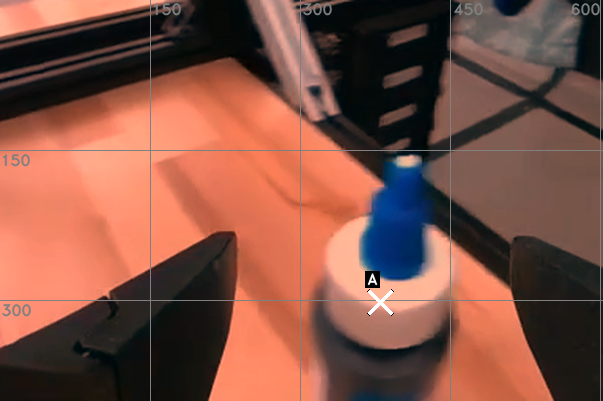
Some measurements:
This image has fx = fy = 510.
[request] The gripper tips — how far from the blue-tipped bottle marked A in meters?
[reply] 0.010 m
